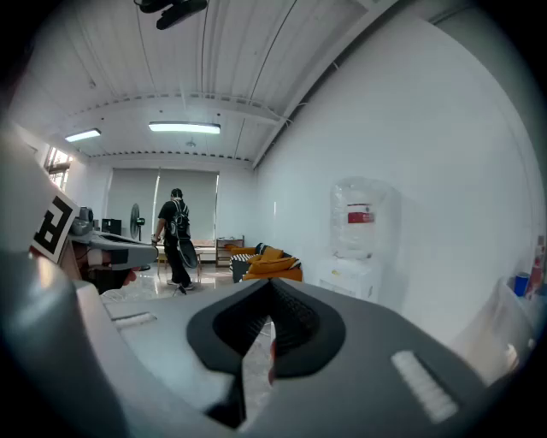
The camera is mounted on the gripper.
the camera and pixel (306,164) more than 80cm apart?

Yes

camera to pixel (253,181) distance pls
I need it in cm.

360.8

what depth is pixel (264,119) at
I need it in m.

1.831

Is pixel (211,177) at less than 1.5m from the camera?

No

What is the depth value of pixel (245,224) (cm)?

344.1

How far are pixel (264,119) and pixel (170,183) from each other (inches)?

118.4

